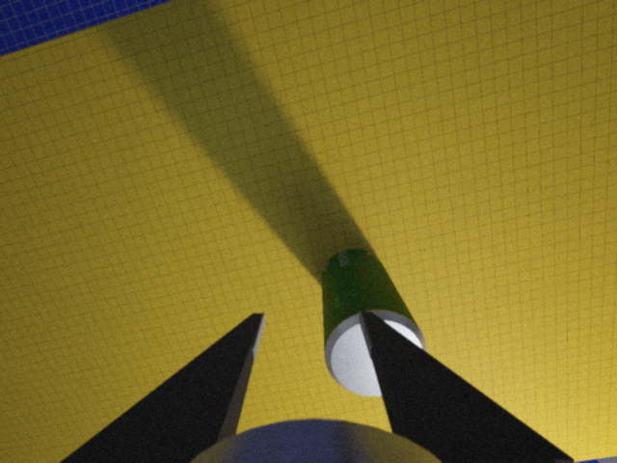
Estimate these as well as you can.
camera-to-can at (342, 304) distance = 20 cm.
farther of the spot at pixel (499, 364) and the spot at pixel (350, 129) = The spot at pixel (499, 364).
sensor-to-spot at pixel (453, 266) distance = 29 cm.
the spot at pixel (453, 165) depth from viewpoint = 26 cm.
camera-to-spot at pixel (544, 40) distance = 23 cm.
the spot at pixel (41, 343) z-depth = 33 cm.
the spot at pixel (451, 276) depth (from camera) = 29 cm.
